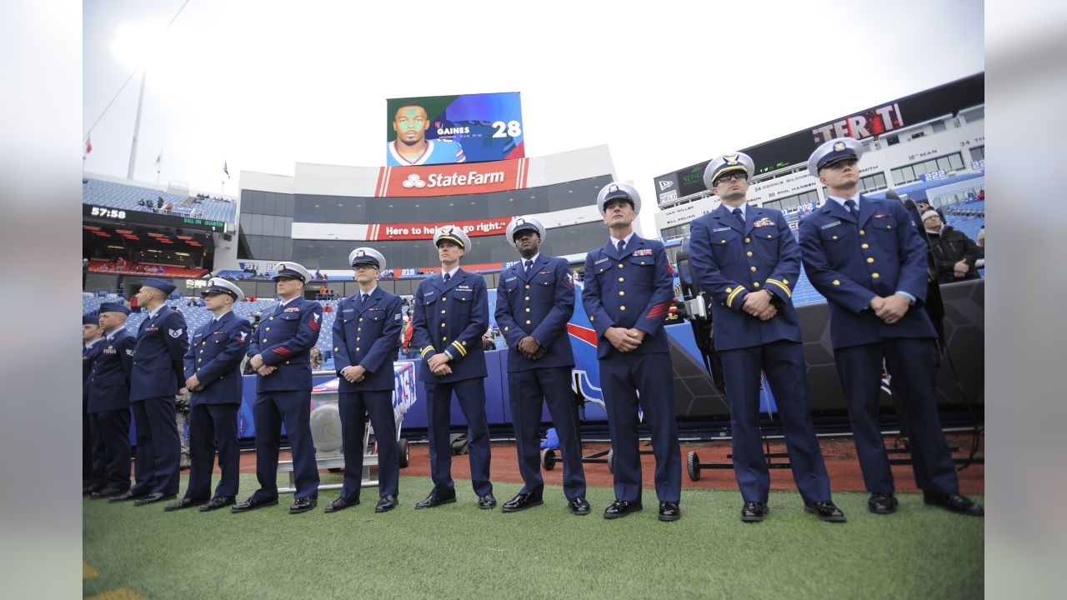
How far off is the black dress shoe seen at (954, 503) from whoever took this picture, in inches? 99.0in
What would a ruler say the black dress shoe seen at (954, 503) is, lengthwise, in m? 0.290m
